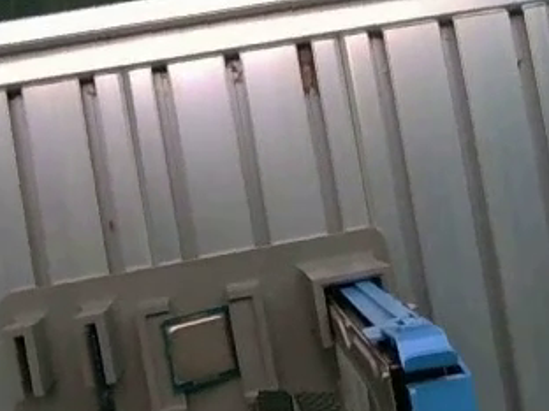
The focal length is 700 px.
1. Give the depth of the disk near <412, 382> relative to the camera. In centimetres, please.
22.8 cm
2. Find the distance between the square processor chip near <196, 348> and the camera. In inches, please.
14.2 in
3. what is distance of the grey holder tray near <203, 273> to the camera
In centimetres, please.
36.9 cm
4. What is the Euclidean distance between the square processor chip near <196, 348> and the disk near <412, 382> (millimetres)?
159 mm
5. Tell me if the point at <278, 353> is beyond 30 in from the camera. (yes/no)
no
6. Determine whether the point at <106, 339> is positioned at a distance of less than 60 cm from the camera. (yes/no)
yes
